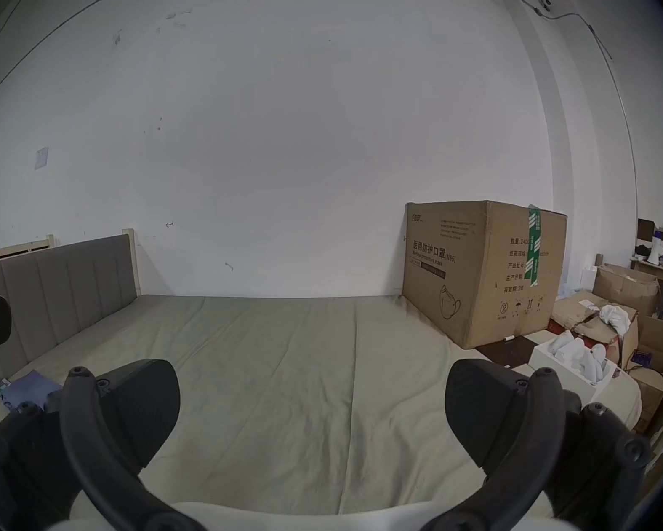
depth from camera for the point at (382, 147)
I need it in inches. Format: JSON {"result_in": 43.9}
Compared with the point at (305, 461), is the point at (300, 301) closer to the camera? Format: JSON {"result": false}
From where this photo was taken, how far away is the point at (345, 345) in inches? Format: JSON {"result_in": 30.0}
